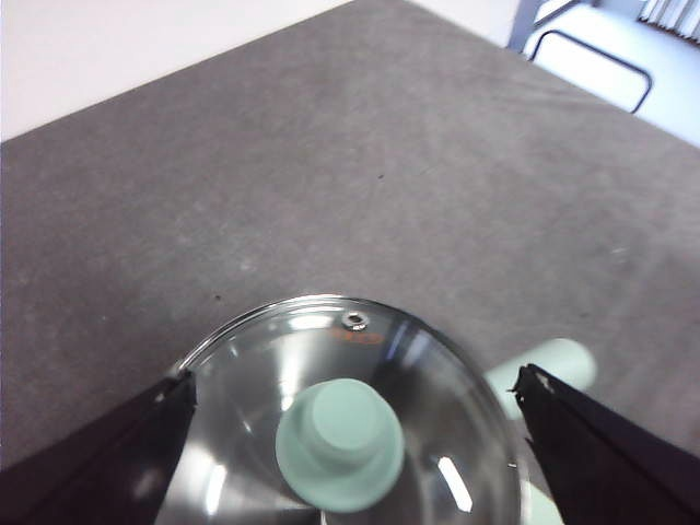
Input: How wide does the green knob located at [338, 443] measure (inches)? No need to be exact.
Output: I'd say 2 in.
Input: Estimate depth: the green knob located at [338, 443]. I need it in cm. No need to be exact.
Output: It's roughly 17 cm from the lens.
